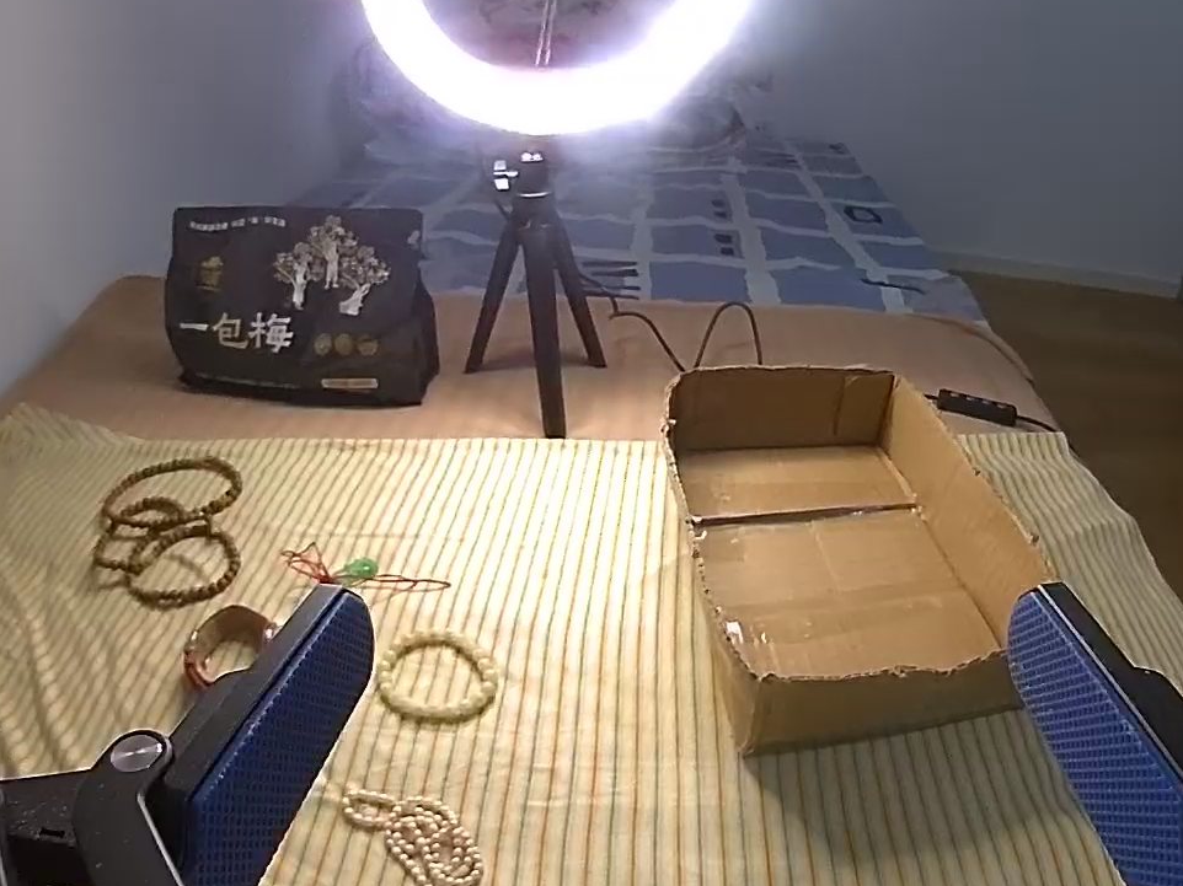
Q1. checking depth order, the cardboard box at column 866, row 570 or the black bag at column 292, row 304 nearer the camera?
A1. the cardboard box

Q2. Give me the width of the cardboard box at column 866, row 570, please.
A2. about 18.2 centimeters

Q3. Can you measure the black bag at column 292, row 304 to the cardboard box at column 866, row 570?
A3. about 46.5 centimeters

